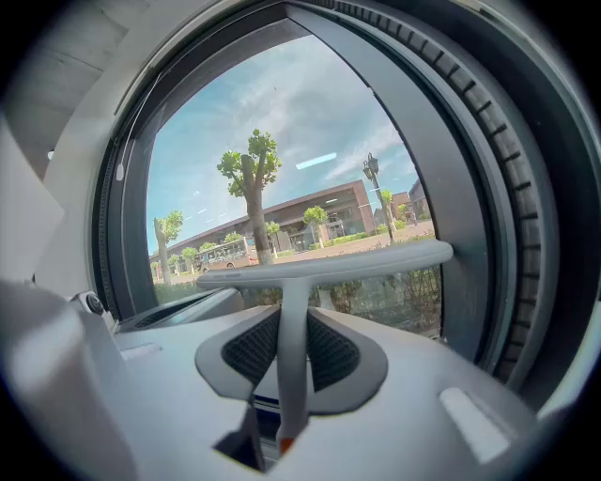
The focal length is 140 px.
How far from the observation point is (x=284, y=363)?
82 mm

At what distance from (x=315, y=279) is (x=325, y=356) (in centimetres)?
5.4

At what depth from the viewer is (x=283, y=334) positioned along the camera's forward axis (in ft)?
0.29

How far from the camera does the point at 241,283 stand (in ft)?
0.40

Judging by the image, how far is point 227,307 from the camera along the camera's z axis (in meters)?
0.10

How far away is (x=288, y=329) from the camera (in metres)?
0.09

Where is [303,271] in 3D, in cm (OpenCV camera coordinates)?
(0.6, 2.7, 11.0)

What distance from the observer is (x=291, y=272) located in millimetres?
113

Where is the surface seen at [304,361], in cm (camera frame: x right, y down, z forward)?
(0.6, 8.8, 8.1)

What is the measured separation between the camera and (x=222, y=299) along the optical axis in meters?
0.10

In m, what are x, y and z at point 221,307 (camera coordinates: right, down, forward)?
(-0.059, 0.055, 0.097)

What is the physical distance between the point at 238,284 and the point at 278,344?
0.06 metres

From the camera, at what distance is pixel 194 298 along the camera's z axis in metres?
0.10

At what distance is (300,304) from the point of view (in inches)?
3.89
